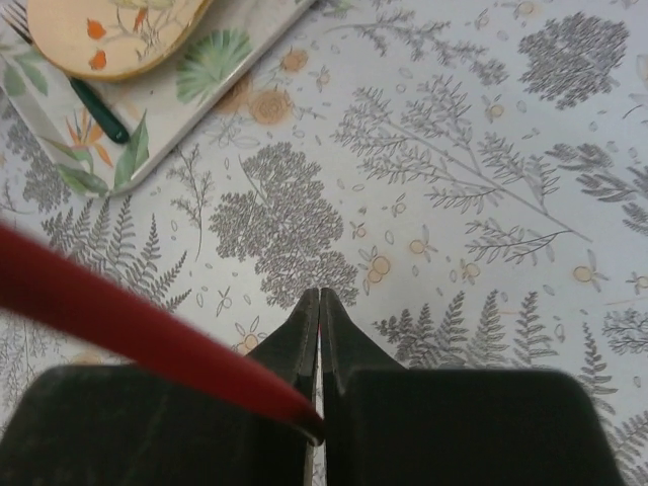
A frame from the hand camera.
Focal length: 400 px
whether the spot at (529, 33) is farther from the viewer than the spot at (168, 44)
(yes/no)
=> No.
Is the spot at (117, 229) less than 20 cm out from the lens? (yes/no)
=> No.
Estimate the camera's range to the spot at (588, 287). Report lengths in cm. Tell me briefly.
=> I'd estimate 21 cm.
How far is it from the spot at (117, 229) over to the spot at (373, 26) in cm? Tell me briefly.
=> Roughly 24 cm.
At what distance from the camera does the spot at (250, 113) appear in cm? Tell me briefly.
=> I'd estimate 29 cm.
Give the depth of the spot at (373, 26) relative to the camera. Report lengths in cm. Tell me briefly.
=> Depth: 28 cm.
Need depth of the spot at (117, 203) from the camera. Report lengths in cm. Tell me briefly.
=> Looks like 31 cm.
